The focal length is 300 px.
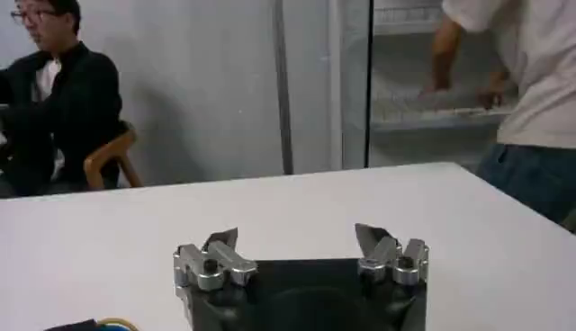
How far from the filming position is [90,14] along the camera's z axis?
1582 millimetres

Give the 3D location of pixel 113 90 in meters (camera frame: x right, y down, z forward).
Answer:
(-0.752, -0.342, 1.250)

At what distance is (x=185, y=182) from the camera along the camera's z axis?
1.96 metres

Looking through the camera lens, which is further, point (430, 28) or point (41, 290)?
point (430, 28)

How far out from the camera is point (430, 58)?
5.124 ft

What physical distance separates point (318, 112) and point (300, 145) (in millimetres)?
232

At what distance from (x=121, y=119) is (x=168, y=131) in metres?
0.28

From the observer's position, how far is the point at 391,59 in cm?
156.1

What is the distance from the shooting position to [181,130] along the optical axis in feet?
6.01

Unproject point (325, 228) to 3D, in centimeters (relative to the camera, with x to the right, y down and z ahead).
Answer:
(4.9, 8.2, 43.5)

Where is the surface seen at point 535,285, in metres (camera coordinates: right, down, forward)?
(0.258, 0.121, 0.312)

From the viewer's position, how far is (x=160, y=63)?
5.537 ft

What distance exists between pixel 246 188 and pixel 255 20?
4.541ft

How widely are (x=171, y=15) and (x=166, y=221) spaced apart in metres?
1.53

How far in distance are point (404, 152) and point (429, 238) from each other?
137.7cm

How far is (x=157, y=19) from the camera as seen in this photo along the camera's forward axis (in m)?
1.61

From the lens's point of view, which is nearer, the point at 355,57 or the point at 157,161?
the point at 355,57

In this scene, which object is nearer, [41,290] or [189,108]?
[41,290]

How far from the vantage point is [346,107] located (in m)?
1.40

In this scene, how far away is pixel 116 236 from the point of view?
443mm

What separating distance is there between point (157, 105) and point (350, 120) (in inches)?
45.61

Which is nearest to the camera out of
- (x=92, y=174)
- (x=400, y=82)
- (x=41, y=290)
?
(x=41, y=290)

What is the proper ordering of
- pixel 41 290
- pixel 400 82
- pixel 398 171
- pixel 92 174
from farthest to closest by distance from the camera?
1. pixel 400 82
2. pixel 92 174
3. pixel 398 171
4. pixel 41 290
